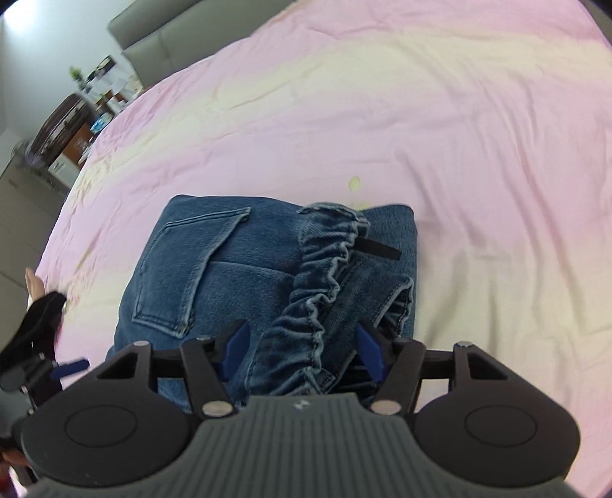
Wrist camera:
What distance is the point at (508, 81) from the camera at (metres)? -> 0.291 m
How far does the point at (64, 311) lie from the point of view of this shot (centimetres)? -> 47.6 cm
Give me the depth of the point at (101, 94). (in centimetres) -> 142.5 cm
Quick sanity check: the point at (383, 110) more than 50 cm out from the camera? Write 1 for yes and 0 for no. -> 0
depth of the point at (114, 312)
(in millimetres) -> 384 mm
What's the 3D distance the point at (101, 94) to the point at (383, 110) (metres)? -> 2.172 m
